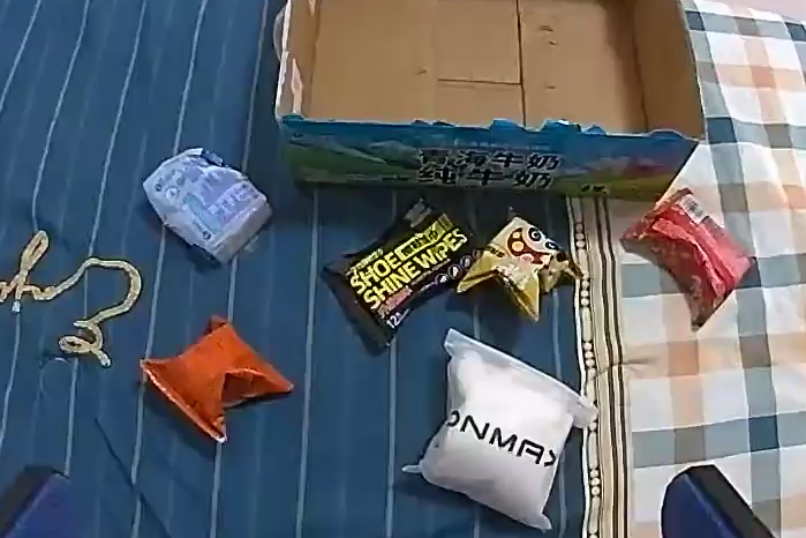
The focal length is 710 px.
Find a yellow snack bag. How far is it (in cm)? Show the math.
Pixel: (521, 264)
Opposite edges: (482, 247), (541, 295)
Apparent size = √((541 − 482)² + (295 − 247)²) = 76 px
Actual size ≈ 6.1 cm
Depth = focal length × actual size / apparent size = 710 × 6.1 / 76 = 57.0 cm
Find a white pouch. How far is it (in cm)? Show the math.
Pixel: (501, 430)
Opposite edges: (472, 501), (525, 363)
Apparent size = √((525 − 472)² + (501 − 363)²) = 148 px
Actual size ≈ 10.8 cm
Depth = focal length × actual size / apparent size = 710 × 10.8 / 148 = 51.8 cm
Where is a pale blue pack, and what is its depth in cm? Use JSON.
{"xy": [206, 207], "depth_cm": 57.2}
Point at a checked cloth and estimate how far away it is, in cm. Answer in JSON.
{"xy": [769, 285], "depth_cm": 56.6}
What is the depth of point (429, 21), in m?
0.673
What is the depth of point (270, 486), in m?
0.514
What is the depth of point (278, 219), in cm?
60.0
